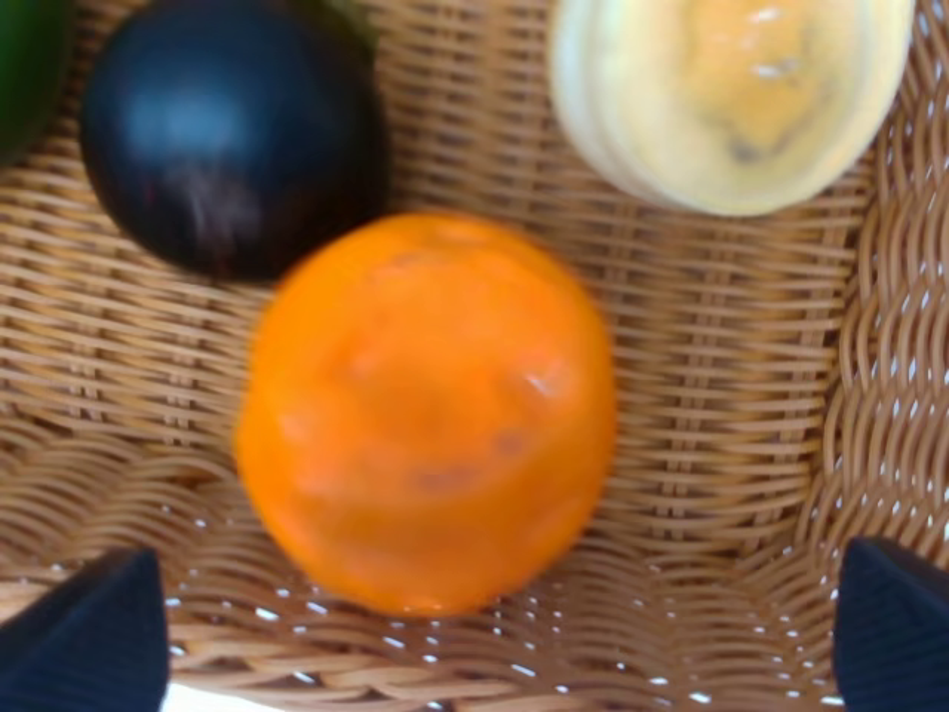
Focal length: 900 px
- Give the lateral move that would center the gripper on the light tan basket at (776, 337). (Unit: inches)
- right by 3 inches
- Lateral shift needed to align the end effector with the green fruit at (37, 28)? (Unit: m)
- left by 0.10 metres
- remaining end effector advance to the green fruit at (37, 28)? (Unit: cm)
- 12 centimetres
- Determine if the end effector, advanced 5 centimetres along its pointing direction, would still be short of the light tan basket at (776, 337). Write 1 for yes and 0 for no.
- 1
